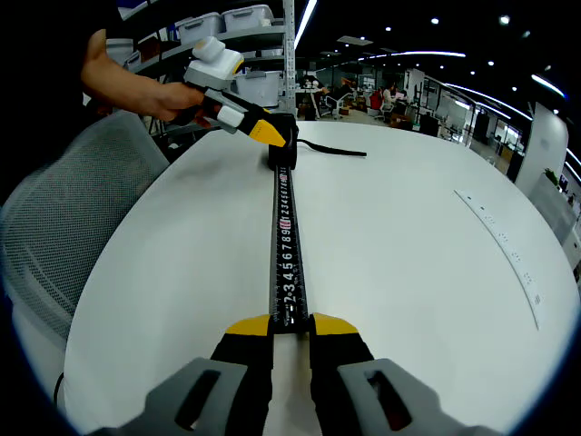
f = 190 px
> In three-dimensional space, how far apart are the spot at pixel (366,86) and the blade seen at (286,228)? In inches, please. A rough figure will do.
242 inches.
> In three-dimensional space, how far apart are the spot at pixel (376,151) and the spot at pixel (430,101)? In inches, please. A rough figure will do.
237 inches.
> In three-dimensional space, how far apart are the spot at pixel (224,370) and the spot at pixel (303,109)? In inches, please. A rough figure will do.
176 inches.
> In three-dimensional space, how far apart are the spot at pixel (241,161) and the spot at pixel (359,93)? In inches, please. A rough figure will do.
228 inches.
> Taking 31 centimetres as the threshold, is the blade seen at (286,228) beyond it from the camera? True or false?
False.
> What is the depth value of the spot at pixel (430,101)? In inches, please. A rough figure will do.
142 inches.
